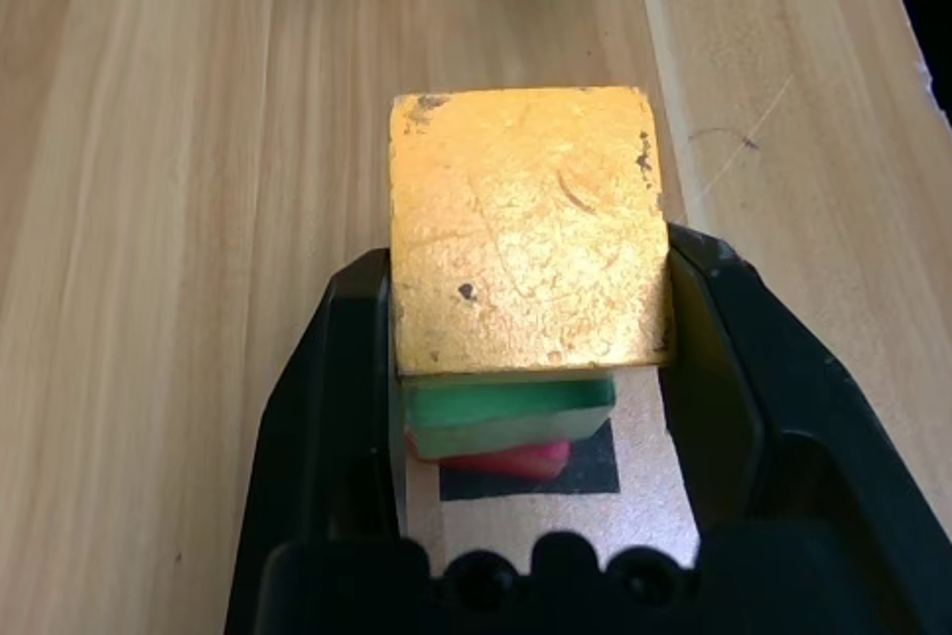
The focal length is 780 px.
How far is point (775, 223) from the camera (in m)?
0.246
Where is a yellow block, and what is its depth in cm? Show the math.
Pixel: (529, 229)
Opposite edges: (525, 89), (532, 373)
Span in pixels = √((532 − 525)² + (373 − 89)²) = 284 px
Real span ≈ 4.7 cm
Distance from the camera = focal length × real span / span in pixels = 780 × 4.7 / 284 = 12.9 cm
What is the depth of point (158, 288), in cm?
24.1
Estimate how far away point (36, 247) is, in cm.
24.6
